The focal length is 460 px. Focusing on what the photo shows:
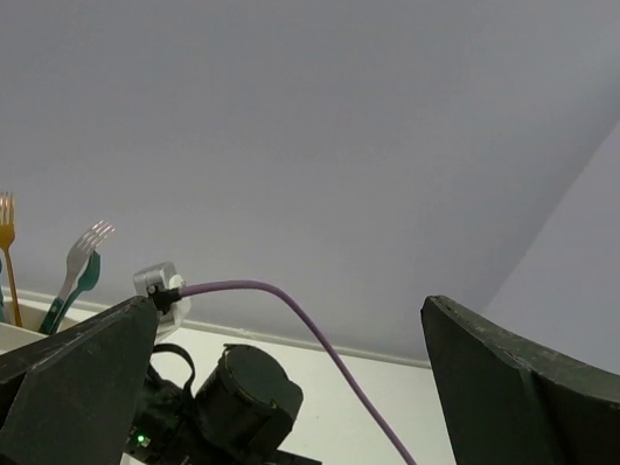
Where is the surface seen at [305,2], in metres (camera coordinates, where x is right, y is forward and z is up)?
(-0.007, 0.646, 0.318)

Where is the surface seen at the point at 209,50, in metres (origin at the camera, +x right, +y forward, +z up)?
(-0.139, 0.642, 0.251)

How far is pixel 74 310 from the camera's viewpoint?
0.723 meters

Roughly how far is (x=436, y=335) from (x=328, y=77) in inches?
25.00

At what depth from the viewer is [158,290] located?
0.326 meters

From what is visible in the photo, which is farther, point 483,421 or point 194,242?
point 194,242

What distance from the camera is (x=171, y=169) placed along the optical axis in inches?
27.84

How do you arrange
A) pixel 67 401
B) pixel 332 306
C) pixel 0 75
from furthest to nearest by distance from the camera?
1. pixel 332 306
2. pixel 0 75
3. pixel 67 401

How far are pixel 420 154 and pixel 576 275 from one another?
1.380ft

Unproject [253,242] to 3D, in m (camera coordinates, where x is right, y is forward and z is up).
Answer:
(-0.100, 0.813, -0.018)

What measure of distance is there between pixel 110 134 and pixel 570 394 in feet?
2.273

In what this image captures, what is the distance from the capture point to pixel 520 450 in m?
0.080

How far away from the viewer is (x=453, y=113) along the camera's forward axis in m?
0.805

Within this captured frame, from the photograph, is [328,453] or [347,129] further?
[347,129]

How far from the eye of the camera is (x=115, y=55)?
0.611 m

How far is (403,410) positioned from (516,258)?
0.436m

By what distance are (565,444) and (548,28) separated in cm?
88.1

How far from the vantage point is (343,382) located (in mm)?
882

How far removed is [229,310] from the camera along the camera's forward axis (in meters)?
0.869

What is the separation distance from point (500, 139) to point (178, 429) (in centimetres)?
77.0

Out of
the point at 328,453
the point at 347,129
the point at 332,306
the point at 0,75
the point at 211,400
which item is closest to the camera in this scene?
the point at 211,400

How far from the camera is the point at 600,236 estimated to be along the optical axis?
897mm

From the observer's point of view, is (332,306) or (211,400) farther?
(332,306)
